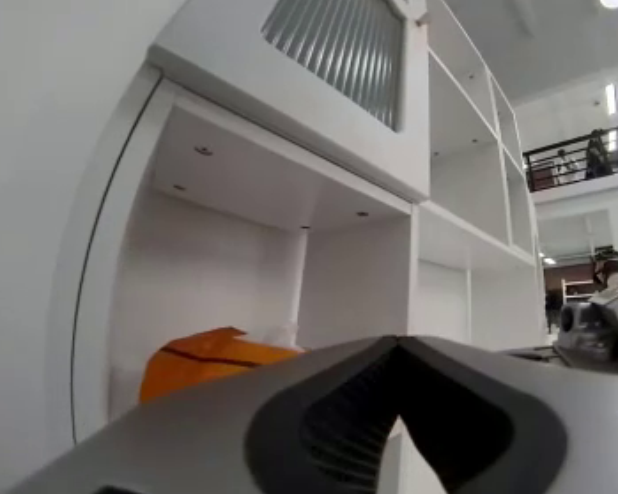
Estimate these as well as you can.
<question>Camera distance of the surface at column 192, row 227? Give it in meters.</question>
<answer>0.376 m</answer>
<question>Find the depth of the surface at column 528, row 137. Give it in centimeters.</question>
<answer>374.7 cm</answer>
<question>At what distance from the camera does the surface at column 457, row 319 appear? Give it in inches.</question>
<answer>30.9 in</answer>
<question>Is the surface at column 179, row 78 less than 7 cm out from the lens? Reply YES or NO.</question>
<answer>NO</answer>
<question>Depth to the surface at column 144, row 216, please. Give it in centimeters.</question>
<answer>34.0 cm</answer>
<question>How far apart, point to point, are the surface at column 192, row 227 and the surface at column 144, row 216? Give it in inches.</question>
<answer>2.5 in</answer>
